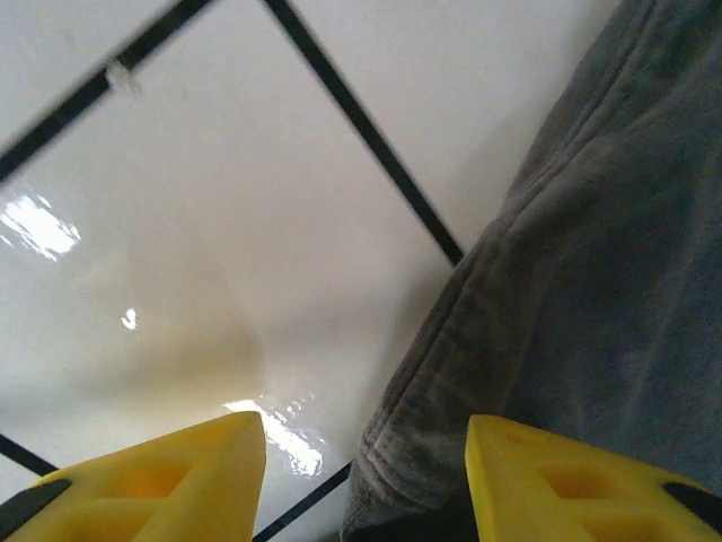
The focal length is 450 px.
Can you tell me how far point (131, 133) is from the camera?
79 mm

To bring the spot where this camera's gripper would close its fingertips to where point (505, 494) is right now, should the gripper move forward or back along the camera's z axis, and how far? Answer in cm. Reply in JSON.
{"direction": "back", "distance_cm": 2.3}

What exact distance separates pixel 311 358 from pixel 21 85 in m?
0.074

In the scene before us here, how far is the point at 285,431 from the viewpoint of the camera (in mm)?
108

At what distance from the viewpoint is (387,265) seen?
0.099m

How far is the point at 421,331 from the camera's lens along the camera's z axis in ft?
0.331

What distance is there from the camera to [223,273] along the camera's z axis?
92 millimetres

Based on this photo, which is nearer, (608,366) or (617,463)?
(617,463)

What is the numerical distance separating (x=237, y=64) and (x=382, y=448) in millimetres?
86

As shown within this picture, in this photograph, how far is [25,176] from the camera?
78 millimetres

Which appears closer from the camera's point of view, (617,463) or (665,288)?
(617,463)

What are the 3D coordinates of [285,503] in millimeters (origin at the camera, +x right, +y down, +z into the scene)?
(-19, 60, 116)

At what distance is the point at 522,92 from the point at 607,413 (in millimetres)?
84

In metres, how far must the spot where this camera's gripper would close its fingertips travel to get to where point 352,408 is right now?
0.017

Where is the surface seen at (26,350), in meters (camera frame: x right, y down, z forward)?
(-0.066, 0.015, 0.088)

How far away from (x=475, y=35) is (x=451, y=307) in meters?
0.055

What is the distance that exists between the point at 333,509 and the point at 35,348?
0.082 meters

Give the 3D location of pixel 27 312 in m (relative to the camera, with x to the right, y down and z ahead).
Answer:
(-0.064, 0.007, 0.086)

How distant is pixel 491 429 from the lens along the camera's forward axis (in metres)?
0.082

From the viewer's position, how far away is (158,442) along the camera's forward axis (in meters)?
0.076

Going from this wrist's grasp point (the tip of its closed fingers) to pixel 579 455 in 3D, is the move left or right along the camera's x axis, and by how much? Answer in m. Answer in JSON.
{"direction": "right", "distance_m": 0.035}

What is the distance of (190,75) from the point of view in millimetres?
78

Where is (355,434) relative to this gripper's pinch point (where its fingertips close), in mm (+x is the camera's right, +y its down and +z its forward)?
(-2, 6, 19)

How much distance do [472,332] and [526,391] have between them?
26 millimetres

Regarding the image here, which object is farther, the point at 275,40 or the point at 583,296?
the point at 583,296
